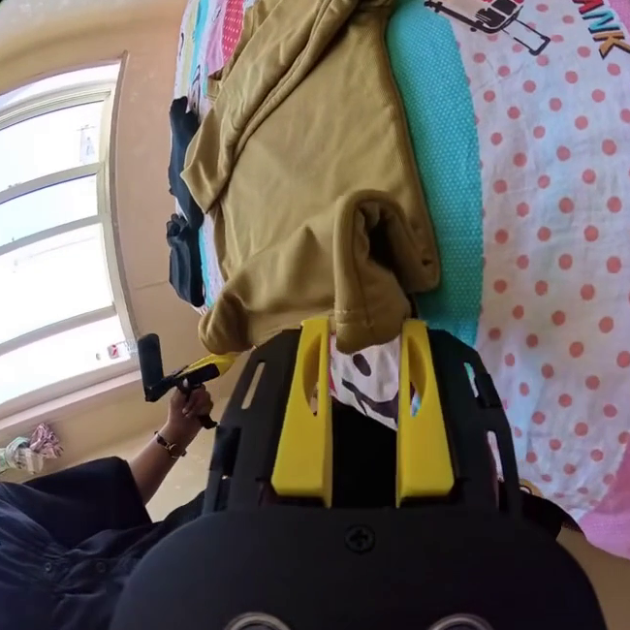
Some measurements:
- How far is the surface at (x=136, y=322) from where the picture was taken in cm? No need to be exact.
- 136 cm
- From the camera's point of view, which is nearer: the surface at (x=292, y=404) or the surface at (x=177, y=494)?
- the surface at (x=292, y=404)
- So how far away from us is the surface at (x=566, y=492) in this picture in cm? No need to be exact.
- 10 cm
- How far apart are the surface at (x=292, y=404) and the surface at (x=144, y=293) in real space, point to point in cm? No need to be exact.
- 159 cm
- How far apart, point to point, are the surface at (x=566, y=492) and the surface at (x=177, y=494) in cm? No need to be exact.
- 140 cm
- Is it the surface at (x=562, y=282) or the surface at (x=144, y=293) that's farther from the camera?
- the surface at (x=144, y=293)
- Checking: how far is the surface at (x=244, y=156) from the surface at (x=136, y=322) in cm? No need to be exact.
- 137 cm
